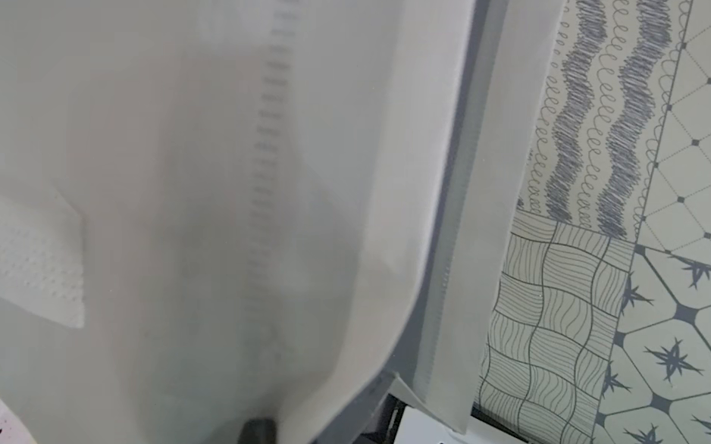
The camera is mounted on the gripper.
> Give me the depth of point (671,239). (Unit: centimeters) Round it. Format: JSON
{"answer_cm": 62}
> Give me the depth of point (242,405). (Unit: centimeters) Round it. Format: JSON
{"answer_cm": 10}
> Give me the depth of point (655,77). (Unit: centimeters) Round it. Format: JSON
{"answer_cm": 57}
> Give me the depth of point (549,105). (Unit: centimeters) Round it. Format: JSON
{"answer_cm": 64}
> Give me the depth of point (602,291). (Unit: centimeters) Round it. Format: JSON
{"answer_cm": 69}
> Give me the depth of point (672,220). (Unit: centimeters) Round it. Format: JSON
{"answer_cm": 62}
